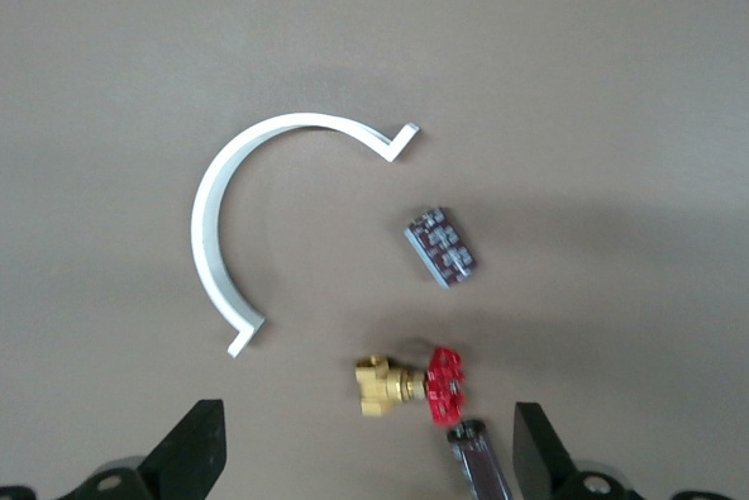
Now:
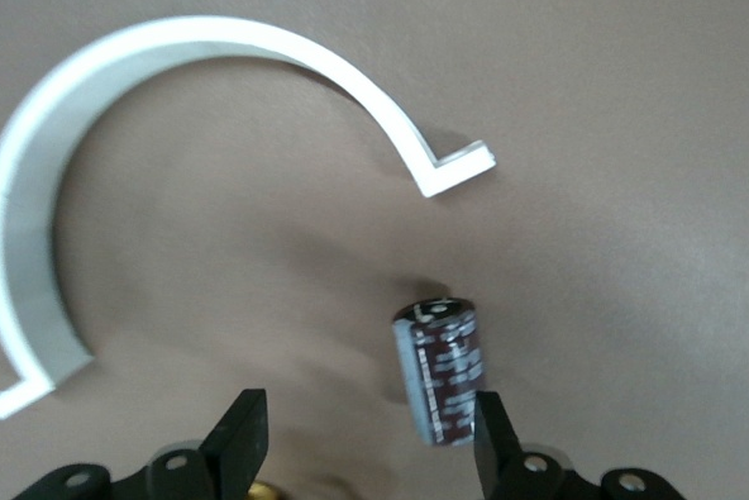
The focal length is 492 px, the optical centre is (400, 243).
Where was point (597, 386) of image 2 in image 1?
[537, 227]
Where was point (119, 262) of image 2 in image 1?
[260, 262]
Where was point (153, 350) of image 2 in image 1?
[293, 302]
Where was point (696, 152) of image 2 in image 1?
[529, 76]
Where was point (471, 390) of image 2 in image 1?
[456, 250]
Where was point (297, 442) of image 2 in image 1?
[386, 324]
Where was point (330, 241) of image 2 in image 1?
[358, 206]
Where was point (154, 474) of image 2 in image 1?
on the gripper
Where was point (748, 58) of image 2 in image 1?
[532, 17]
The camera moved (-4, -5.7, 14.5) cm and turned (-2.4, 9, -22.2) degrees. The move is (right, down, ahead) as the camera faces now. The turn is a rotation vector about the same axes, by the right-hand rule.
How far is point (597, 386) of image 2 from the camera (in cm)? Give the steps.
Match in image 1: (537, 227)
Lens distortion: small
With the camera's turn undone = (537, 227) rotated by (2.4, -9, 22.2) degrees = (458, 244)
Shift in y = 244 − 386 = -142 px
Pixels from centre = 244 − 243 = 1 px
Depth = (focal length × move down − pixels from centre × move ahead) ÷ shift = (492 × (-5.7) − 1 × 14.5) ÷ (-142) = (-2804.4 − 14.5) ÷ (-142) = -2818.9 ÷ (-142) = 19.9 cm
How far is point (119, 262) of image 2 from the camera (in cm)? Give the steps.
Match in image 1: (260, 262)
Lens distortion: small
With the camera's turn undone = (260, 262) rotated by (2.4, -9, 22.2) degrees = (181, 169)
Shift in y = 169 − 262 = -93 px
Pixels from centre = 169 − 243 = -74 px
Depth = (focal length × move down − pixels from centre × move ahead) ÷ shift = (492 × (-5.7) − (-74) × 14.5) ÷ (-93) = (-2804.4 − (-1073)) ÷ (-93) = -1731.4 ÷ (-93) = 18.6 cm
